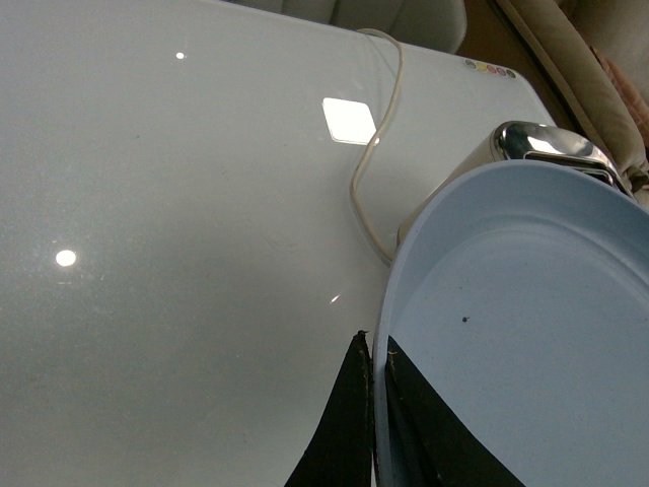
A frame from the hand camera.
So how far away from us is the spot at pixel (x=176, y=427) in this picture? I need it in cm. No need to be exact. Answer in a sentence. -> Seen from the camera, the spot at pixel (x=176, y=427) lies at a depth of 30 cm.
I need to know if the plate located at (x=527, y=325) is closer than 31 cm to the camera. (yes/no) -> Yes.
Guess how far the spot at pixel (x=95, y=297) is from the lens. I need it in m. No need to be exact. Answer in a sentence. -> Seen from the camera, the spot at pixel (x=95, y=297) lies at a depth of 0.32 m.
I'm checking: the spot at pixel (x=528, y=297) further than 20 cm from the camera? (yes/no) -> No.
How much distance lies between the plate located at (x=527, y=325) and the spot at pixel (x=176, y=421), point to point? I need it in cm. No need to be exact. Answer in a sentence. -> Measured in 3D, the distance from the plate located at (x=527, y=325) to the spot at pixel (x=176, y=421) is 26 cm.
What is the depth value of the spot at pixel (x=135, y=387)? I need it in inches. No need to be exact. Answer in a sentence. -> The spot at pixel (x=135, y=387) has a depth from the camera of 12 in.
